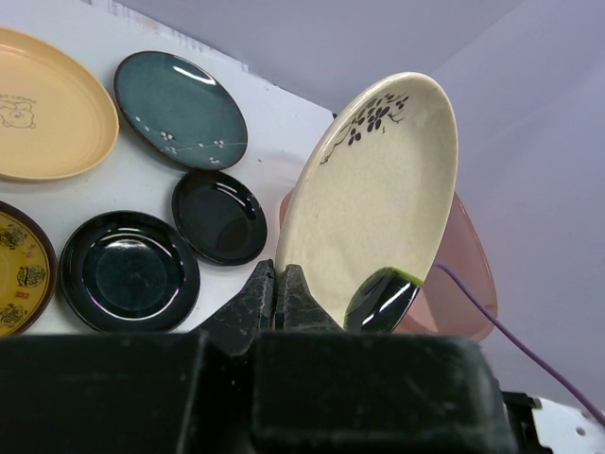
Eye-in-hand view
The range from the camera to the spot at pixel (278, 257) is 0.14 meters.
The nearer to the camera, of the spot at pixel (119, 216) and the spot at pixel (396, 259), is the spot at pixel (396, 259).
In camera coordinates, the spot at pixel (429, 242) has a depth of 0.24 meters.
